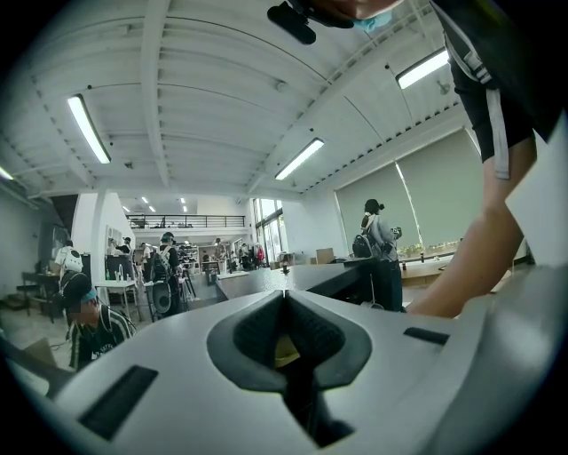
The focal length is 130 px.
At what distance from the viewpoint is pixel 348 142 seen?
2.358m

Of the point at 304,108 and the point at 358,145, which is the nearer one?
the point at 304,108

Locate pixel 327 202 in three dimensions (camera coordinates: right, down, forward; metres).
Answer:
(1.277, -0.697, 3.826)

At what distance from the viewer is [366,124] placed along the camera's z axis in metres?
1.874

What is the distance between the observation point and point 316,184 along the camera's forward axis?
407.8 cm

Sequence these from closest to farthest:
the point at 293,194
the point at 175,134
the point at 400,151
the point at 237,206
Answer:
the point at 175,134 → the point at 400,151 → the point at 293,194 → the point at 237,206

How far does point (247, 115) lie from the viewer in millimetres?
1575

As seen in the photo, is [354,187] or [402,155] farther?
[354,187]

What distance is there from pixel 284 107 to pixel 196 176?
7.826 ft

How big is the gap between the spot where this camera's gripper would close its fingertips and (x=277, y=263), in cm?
499.7

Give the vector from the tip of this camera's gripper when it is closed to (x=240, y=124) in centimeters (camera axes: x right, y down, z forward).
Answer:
(-66.7, -158.3, 159.6)

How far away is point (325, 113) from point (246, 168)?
1.923 metres

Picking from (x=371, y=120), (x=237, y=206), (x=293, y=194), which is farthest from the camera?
(x=237, y=206)

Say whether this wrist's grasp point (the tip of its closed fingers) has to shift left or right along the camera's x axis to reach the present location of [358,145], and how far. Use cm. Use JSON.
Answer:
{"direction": "right", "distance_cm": 157.8}

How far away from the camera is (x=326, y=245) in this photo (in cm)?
399.5

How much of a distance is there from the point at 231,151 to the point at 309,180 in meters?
2.358

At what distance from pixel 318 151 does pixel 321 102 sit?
1.212m

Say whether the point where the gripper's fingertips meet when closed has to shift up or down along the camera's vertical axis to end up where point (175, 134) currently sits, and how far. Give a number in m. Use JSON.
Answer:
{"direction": "up", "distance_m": 1.468}

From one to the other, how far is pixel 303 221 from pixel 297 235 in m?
0.581

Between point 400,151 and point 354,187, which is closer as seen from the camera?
point 400,151

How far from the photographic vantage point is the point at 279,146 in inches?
86.95

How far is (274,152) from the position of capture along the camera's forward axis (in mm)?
2349

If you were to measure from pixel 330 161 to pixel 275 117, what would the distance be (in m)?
1.784

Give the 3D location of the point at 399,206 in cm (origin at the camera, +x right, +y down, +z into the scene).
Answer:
(263.8, -44.0, 251.6)

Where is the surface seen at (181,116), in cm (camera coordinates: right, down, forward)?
(-141.8, -150.2, 127.0)

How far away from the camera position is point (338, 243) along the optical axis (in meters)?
3.668

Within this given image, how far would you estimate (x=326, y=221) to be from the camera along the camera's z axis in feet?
12.908
